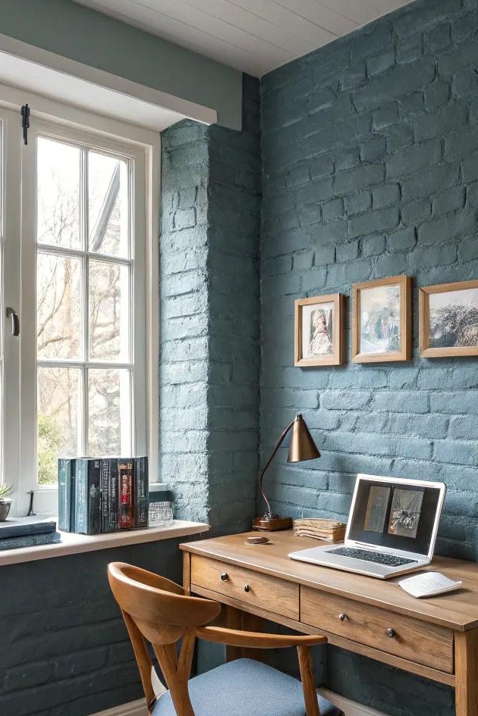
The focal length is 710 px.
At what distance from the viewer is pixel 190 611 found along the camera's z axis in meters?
1.54

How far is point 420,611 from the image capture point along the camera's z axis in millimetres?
1649

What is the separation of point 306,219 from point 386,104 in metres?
0.51

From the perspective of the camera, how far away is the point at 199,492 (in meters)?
2.81

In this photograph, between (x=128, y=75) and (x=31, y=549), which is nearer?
(x=31, y=549)

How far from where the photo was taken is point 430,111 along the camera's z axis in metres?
2.42

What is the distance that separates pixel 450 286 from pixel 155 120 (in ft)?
4.70

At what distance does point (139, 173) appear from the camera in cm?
311

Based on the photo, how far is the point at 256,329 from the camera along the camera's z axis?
302 centimetres

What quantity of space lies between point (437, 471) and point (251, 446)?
89cm

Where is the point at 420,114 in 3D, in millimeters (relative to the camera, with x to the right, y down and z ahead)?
(614, -815, 2454)

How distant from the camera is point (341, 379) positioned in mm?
2659

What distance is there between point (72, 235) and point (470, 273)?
1.53 metres

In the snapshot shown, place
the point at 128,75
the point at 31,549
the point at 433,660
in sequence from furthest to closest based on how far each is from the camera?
1. the point at 128,75
2. the point at 31,549
3. the point at 433,660

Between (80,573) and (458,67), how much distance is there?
211cm

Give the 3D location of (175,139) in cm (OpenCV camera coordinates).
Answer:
(-25, -89, 307)

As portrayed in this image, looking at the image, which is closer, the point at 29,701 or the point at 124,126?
the point at 29,701

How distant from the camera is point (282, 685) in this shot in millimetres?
1897

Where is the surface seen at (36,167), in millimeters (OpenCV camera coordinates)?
(-739, -694, 2793)

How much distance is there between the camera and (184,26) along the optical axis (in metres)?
2.74

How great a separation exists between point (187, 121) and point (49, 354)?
43.0 inches

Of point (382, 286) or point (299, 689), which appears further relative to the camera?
point (382, 286)

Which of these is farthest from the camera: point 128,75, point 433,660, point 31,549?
point 128,75
